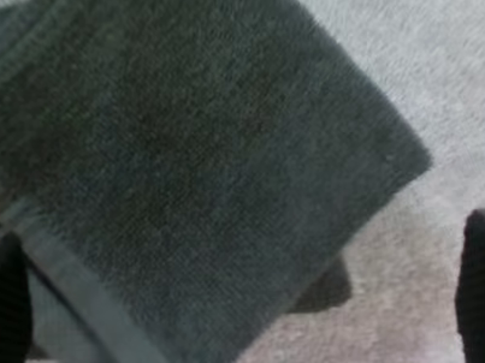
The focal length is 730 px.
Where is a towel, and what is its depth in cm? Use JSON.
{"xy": [182, 147], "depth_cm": 26.8}
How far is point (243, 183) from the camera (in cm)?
26.2
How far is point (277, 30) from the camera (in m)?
0.264
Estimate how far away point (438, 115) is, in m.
0.301
